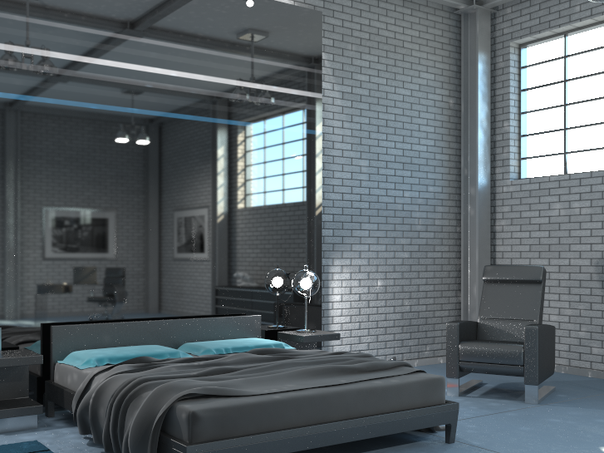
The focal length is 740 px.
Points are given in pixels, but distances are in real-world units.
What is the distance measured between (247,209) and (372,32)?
8.10 ft

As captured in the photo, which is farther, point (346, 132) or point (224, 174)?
point (346, 132)

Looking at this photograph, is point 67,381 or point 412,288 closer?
point 67,381

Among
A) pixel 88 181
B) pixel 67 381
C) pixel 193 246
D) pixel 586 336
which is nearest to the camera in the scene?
pixel 67 381

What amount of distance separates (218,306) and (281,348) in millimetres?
1181

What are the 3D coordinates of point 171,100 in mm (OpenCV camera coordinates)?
(-1083, -1046, 6123)

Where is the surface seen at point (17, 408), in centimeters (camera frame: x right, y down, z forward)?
(-190, 121, 481)

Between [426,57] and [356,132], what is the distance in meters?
1.34

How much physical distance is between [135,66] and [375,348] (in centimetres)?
367

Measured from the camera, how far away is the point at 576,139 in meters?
7.69

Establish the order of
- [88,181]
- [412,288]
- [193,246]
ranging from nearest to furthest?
[88,181] < [193,246] < [412,288]

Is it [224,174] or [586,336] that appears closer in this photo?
[224,174]

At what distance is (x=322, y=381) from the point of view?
433cm

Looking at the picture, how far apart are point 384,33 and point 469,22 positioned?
1204mm

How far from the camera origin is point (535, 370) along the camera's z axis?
5.87 m

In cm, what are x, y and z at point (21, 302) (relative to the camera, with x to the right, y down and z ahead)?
(-207, 56, 534)

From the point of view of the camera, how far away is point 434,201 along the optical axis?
8.12 metres

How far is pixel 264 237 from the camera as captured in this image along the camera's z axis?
21.7 ft

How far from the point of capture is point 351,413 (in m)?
4.16

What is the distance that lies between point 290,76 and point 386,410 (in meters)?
3.58

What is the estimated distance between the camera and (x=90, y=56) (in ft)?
18.8

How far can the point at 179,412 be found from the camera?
3.67 metres

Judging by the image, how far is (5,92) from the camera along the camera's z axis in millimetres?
5334
